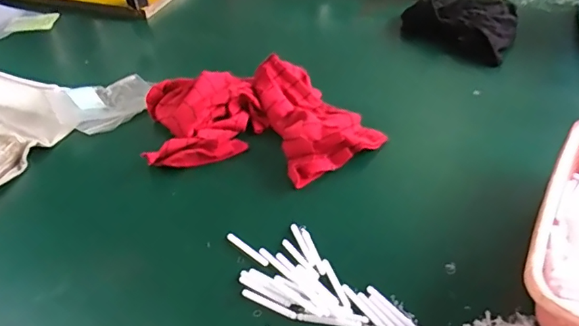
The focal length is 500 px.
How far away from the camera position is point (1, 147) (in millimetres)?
626

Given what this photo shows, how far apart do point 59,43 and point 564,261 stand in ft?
3.04

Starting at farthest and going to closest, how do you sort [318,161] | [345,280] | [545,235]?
1. [318,161]
2. [345,280]
3. [545,235]

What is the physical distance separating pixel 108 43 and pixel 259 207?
0.56 meters

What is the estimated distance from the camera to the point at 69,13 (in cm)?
100.2

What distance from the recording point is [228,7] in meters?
1.35

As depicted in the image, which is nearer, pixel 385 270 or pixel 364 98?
pixel 385 270

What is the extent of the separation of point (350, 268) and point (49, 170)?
41.5 centimetres

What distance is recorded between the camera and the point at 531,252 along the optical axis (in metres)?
0.42

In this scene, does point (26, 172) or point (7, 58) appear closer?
point (26, 172)

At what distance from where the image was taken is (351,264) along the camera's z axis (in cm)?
50.9

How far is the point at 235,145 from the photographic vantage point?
644mm

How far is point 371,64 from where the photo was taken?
2.741 feet

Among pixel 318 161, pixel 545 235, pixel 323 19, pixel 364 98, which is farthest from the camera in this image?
pixel 323 19

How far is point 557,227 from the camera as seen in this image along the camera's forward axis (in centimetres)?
47.9

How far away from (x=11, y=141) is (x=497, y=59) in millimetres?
710

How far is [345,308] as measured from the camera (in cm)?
46.6

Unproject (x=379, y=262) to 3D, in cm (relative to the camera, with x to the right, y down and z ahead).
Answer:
(9.2, 10.1, 50.9)

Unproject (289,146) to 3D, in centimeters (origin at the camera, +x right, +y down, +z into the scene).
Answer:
(0.0, -2.0, 61.4)

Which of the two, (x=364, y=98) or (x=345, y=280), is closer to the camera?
(x=345, y=280)

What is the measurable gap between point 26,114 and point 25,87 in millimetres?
82

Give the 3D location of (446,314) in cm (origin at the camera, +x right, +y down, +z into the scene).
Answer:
(14.4, 13.9, 45.6)

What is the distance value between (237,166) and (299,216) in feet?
0.40
